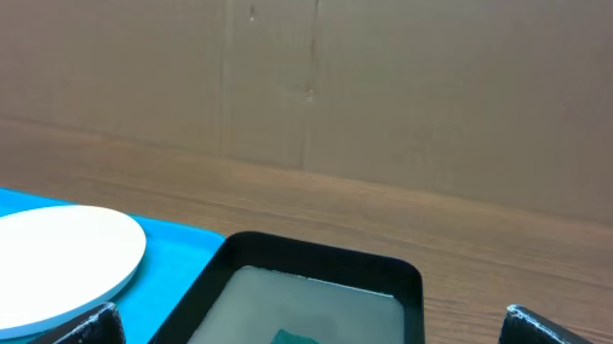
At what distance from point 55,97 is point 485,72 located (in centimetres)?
74.5

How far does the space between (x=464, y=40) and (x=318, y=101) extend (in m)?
0.222

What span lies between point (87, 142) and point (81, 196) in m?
0.217

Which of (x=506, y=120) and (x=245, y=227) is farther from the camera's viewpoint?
(x=506, y=120)

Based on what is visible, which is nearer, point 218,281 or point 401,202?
point 218,281

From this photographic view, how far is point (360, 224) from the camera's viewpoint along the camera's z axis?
20.00 inches

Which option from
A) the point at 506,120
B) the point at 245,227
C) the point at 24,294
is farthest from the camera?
the point at 506,120

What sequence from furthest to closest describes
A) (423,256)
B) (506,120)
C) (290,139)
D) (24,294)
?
(290,139), (506,120), (423,256), (24,294)

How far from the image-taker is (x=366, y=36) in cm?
56.3

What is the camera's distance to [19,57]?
730mm

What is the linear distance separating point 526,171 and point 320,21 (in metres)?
0.370

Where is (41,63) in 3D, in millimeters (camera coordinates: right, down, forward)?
(-484, -198, 721)

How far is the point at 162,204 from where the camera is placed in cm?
51.6

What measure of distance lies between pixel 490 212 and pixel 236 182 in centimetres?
37.5

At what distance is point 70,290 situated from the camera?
345mm

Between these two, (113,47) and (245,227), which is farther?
(113,47)

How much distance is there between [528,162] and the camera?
562 mm

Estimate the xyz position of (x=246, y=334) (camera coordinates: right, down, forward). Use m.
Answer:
(-0.050, 0.135, 0.323)

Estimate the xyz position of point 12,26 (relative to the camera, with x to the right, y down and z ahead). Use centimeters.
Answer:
(-52.8, -26.3, 71.0)

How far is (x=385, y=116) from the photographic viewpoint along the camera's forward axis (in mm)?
593

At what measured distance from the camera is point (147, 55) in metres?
0.660

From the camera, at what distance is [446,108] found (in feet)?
1.861

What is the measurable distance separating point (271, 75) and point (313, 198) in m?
0.204
